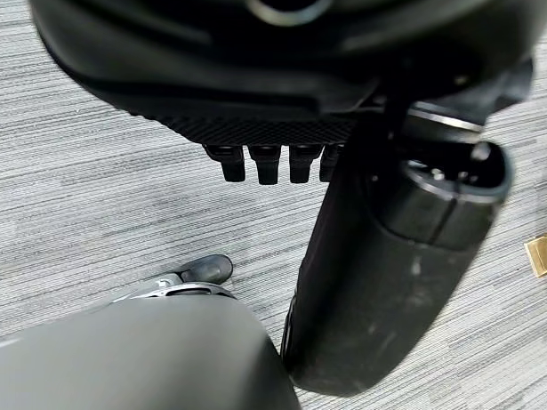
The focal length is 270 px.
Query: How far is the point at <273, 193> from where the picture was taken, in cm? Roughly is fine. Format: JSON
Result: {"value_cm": 65}
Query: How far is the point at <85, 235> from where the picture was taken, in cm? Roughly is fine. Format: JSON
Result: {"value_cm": 57}
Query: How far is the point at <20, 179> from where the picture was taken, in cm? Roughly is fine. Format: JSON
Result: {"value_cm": 57}
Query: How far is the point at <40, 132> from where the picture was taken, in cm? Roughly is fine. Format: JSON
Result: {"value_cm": 60}
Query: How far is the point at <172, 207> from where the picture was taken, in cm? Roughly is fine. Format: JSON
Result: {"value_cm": 61}
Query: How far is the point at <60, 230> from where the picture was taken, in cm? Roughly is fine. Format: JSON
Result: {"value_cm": 57}
